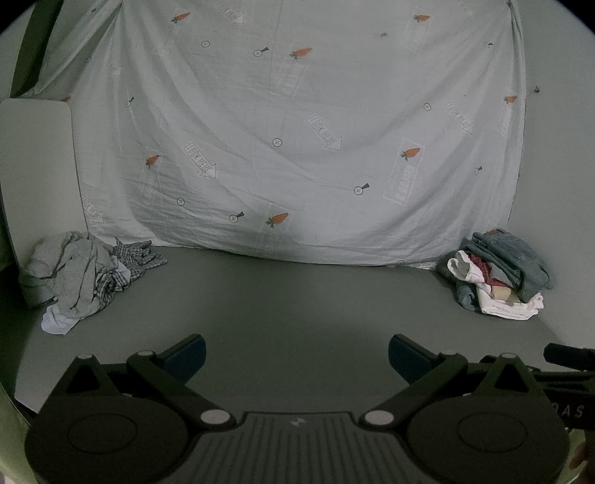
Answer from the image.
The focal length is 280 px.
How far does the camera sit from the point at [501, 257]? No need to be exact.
approximately 76 centimeters
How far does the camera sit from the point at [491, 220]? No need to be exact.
approximately 92 centimeters
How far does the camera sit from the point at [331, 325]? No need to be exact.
approximately 66 centimeters
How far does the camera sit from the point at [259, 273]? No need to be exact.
approximately 87 centimeters
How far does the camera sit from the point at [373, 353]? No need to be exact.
approximately 58 centimeters
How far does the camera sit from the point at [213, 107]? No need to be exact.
approximately 77 centimeters
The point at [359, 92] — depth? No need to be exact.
approximately 77 centimeters
